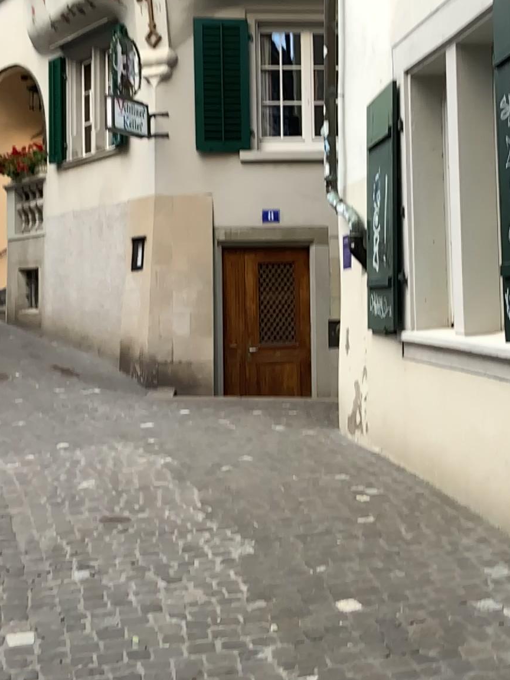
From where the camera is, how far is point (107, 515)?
505cm

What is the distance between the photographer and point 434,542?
4504 millimetres

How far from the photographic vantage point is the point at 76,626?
3.67 meters

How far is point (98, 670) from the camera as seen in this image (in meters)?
3.29

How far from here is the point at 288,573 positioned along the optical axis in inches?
164

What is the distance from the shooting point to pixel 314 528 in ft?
15.6

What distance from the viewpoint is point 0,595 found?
157 inches
